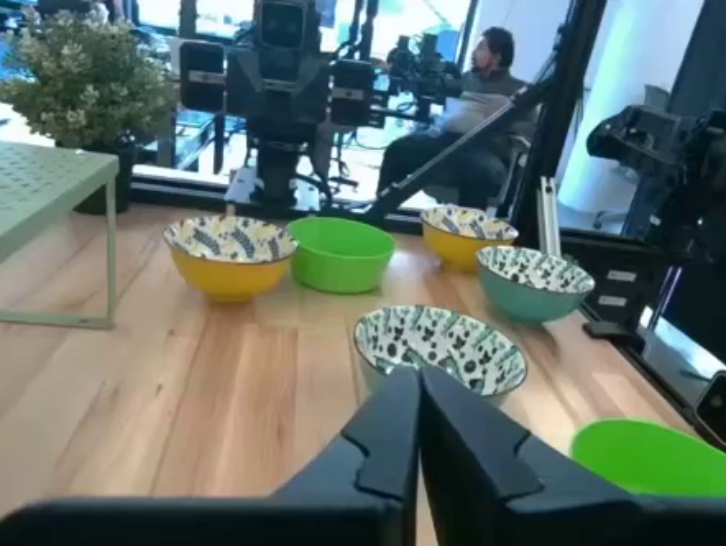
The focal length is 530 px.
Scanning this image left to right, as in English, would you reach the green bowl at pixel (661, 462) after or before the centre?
after
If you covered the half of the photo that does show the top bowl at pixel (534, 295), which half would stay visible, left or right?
left
